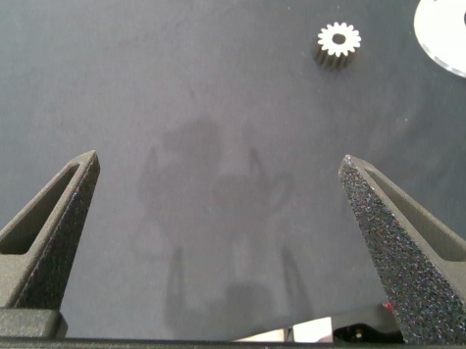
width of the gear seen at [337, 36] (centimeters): 4
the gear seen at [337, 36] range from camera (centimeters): 33
